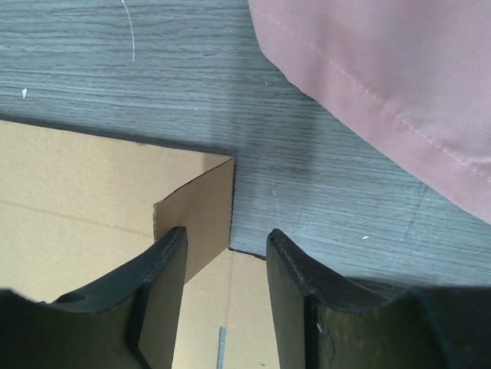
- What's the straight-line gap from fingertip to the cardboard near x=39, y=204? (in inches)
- About 6.1 in straight-line.
